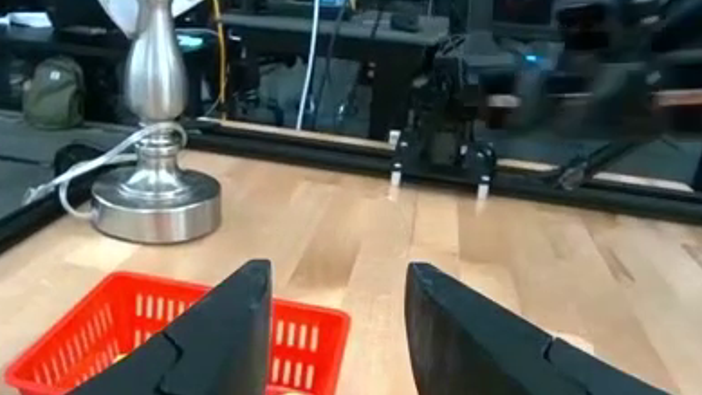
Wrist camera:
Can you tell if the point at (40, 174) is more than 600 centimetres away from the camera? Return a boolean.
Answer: false
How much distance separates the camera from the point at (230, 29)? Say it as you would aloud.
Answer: one hundred twenty-six centimetres
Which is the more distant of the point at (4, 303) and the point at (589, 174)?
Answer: the point at (589, 174)
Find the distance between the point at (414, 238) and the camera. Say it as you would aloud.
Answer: sixty-one centimetres
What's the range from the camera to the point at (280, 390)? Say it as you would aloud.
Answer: thirty-five centimetres
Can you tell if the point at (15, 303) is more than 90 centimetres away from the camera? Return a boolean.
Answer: false
